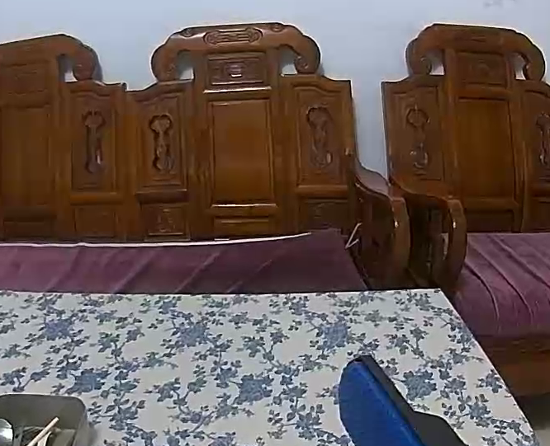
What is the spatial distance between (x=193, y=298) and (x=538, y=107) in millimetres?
1341

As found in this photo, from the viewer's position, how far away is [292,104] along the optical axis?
153.8cm

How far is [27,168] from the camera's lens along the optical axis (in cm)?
152.4

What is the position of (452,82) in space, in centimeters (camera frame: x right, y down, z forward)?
(59.2, -43.8, 153.5)

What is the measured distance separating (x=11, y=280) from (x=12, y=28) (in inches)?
35.14

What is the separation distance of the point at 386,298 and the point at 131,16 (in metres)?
1.174

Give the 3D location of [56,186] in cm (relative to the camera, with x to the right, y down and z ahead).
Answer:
(-69.8, -11.9, 152.9)

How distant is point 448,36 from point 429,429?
1644mm

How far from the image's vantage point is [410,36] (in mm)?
1535

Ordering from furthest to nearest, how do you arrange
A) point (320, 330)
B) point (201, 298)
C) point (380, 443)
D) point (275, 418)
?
point (201, 298)
point (320, 330)
point (275, 418)
point (380, 443)

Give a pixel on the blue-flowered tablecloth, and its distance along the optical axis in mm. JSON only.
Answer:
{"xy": [219, 367], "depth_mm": 711}

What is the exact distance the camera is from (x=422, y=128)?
155.6 centimetres

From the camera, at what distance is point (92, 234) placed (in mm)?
1536

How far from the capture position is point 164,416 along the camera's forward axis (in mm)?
598

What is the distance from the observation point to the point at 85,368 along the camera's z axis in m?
0.682

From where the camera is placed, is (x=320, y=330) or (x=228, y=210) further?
(x=228, y=210)

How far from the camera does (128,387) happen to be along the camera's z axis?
0.650 metres

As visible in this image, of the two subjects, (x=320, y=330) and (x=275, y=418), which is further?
(x=320, y=330)
